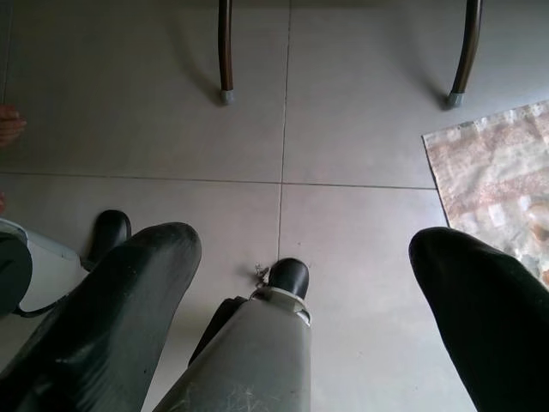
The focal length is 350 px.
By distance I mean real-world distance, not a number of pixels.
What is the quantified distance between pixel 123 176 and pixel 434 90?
0.613m

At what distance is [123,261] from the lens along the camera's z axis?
0.071 meters

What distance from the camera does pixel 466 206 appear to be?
0.622 metres

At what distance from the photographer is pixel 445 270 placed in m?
0.085

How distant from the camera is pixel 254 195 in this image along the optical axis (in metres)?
0.644

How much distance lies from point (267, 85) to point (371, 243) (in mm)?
356

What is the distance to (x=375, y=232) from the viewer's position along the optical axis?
0.625 metres

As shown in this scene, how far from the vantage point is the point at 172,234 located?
8.8cm

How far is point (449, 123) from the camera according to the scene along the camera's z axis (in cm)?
63.8

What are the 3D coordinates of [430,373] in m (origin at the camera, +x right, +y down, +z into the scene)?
(0.269, 0.294, 0.590)

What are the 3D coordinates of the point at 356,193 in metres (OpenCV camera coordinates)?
(0.152, -0.017, 0.635)

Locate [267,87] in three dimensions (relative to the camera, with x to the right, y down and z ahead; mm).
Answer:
(-13, -222, 661)

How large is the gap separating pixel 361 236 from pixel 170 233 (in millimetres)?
572

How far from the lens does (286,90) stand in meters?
0.659

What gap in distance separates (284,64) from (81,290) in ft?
2.181

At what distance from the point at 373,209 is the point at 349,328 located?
0.707 ft

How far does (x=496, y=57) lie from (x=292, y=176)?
443mm

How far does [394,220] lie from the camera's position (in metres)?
0.626
